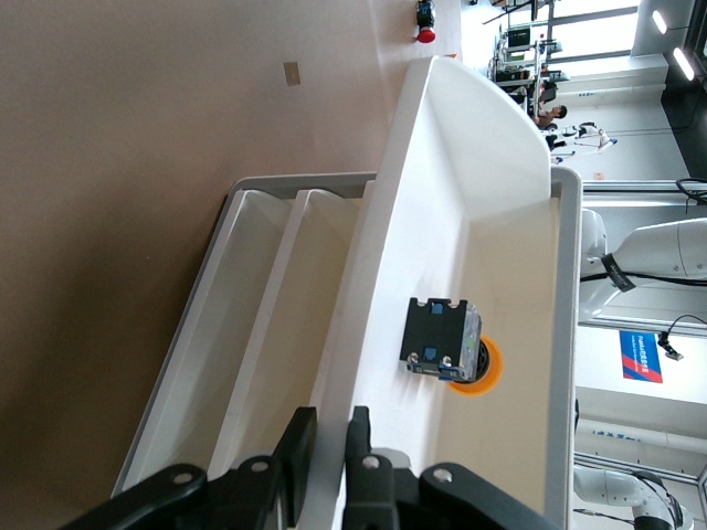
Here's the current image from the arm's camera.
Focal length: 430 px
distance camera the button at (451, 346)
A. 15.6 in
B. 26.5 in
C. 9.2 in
C
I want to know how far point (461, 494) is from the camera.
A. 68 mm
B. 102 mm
B
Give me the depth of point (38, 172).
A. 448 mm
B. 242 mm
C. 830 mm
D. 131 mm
B
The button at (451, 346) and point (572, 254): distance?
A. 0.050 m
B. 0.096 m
B
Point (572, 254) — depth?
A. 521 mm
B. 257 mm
B
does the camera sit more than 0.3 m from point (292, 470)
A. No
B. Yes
A
